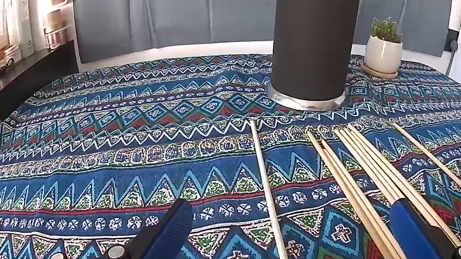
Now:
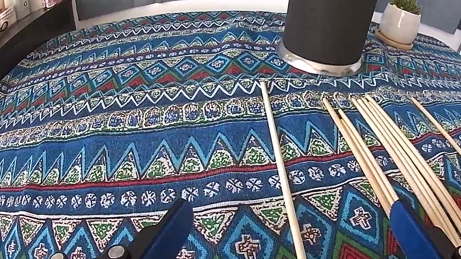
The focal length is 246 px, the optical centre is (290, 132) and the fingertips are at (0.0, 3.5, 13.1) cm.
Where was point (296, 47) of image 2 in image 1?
[282, 86]
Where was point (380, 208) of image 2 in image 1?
[361, 224]
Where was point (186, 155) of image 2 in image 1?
[185, 186]
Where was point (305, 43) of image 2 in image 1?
[290, 82]
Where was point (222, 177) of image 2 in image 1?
[216, 203]
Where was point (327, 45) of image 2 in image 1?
[311, 82]
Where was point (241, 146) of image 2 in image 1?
[233, 177]
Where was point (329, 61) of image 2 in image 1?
[314, 97]
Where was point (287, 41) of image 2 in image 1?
[274, 82]
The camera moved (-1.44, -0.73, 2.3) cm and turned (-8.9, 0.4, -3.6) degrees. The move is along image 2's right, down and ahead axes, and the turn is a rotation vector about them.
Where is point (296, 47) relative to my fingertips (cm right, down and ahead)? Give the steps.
Match in image 1: (282, 86)
Lens distortion: small
Corrected for the turn = (282, 86) rotated by (8.9, -0.4, 3.6) degrees = (284, 44)
Parallax in x = 284 − 296 = -12 px
Pixels from centre = 284 − 290 = -6 px
Depth = (focal length × move right − pixels from centre × move ahead) ÷ parallax = (246 × (-1.44) − (-6) × 2.3) ÷ (-12) = (-354.24 − (-13.8)) ÷ (-12) = -340.44 ÷ (-12) = 28.4 cm
Right of the camera ≈ 0.8 cm
Down from the camera ≈ -10.3 cm
From the fingertips = (right, down, depth) − fingertips = (0.8, -10.3, 28.4) − (0.0, 3.5, 13.1) = (0.8, -13.8, 15.3) cm
Between the fingers? no
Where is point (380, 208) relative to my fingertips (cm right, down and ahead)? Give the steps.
Match in image 1: (361, 224)
Lens distortion: too large to triangulate
Depth by eye ≈ 15.6 cm
Right of the camera ≈ 6.3 cm
Down from the camera ≈ 5.3 cm
From the fingertips = (right, down, depth) − fingertips = (6.3, 5.3, 15.6) − (0.0, 3.5, 13.1) = (6.3, 1.8, 2.5) cm
Between the fingers? no
